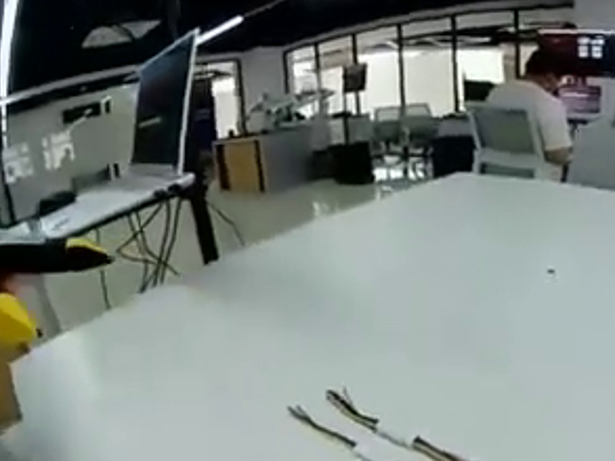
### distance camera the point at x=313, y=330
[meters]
approx. 0.473 meters

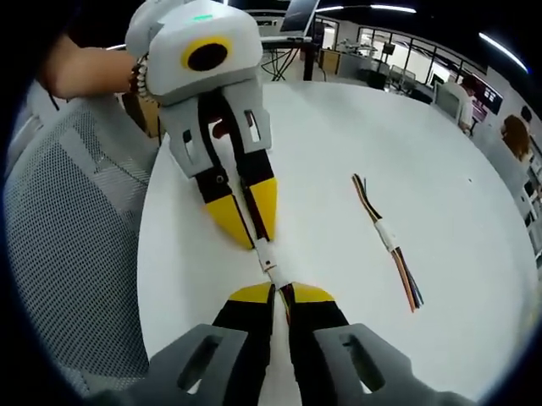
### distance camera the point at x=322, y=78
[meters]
approx. 3.091 meters

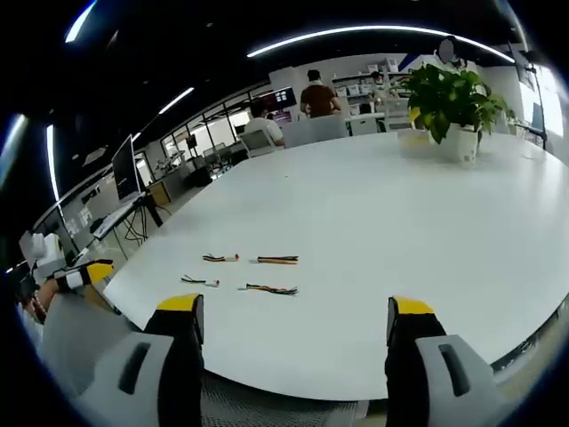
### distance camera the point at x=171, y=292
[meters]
approx. 0.285 meters

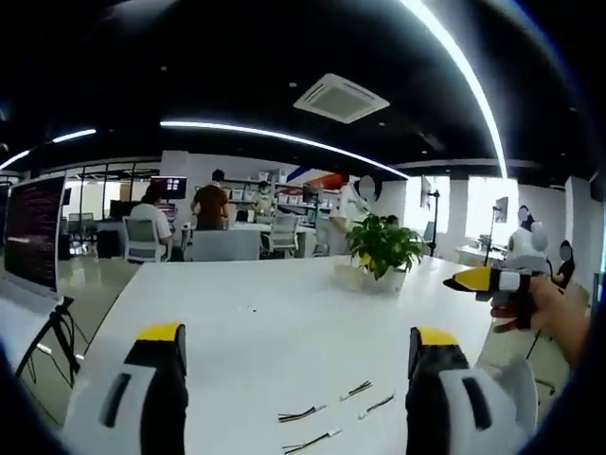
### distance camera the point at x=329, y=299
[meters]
approx. 0.755 meters

